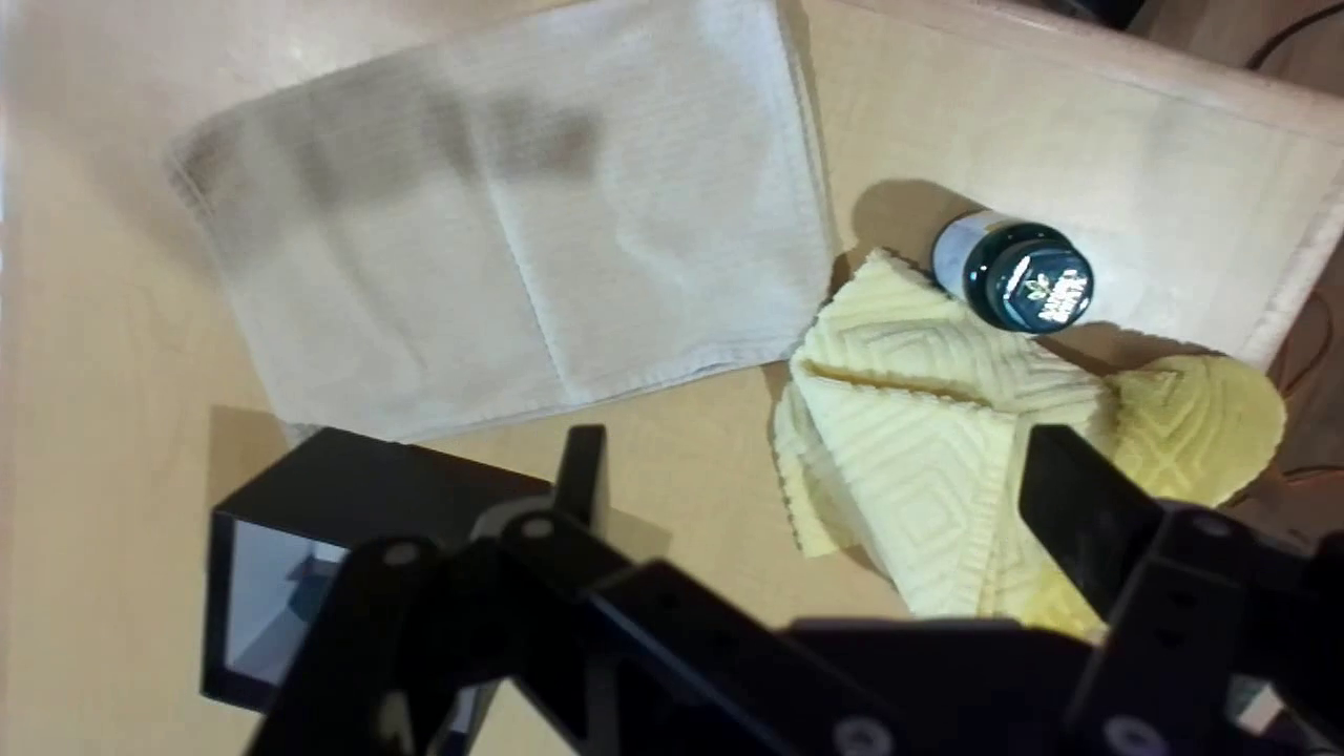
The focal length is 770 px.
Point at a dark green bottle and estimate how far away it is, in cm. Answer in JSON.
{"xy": [1010, 266], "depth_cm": 32.5}
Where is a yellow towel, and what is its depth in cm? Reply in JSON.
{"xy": [921, 392], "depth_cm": 39.4}
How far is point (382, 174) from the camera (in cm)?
43.6
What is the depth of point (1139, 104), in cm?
39.4
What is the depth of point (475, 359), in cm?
46.2
